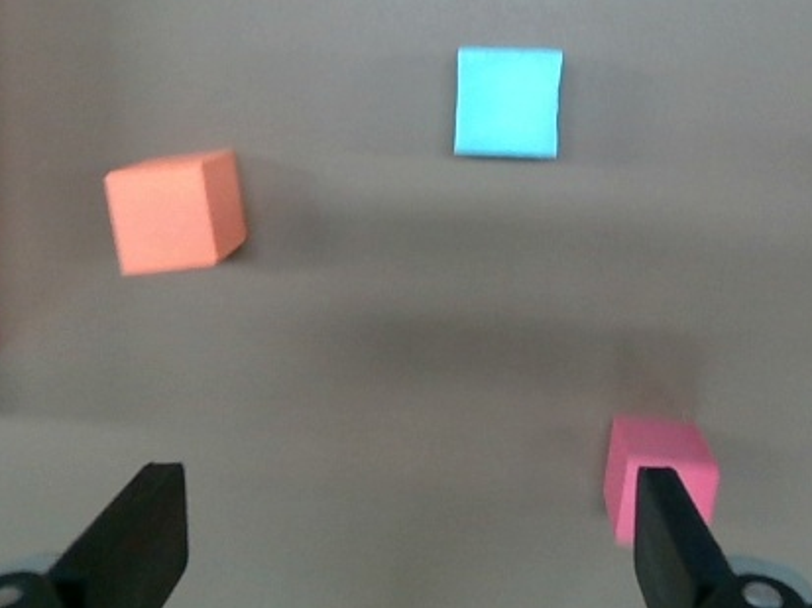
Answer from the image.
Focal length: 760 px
If the bottom block near (641, 441) were pushed a little toward the left edge of the frame, would it get farther from the centre?
=> no
If the gripper moved sideways into the bottom block near (641, 441), which side of the gripper, right or left, would trail behind the contact, as the camera sees it?
=> left
